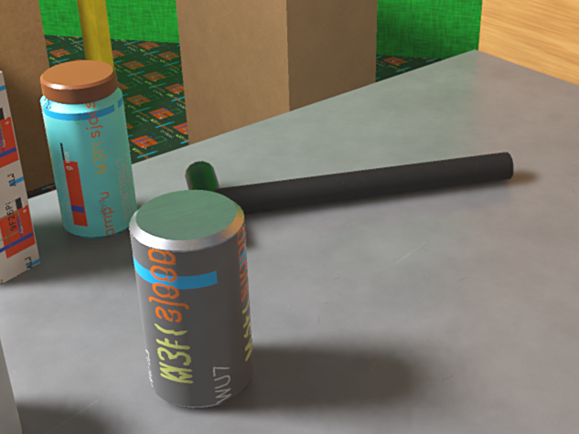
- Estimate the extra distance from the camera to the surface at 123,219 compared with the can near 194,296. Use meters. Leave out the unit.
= 0.220
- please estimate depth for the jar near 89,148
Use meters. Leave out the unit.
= 0.688
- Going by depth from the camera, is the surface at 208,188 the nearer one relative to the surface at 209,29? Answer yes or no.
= yes
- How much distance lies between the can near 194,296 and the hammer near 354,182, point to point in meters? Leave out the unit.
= 0.283
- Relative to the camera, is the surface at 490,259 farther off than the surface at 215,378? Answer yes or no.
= yes
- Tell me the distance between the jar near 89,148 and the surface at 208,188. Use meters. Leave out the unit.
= 0.108
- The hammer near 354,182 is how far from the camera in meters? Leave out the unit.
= 0.762
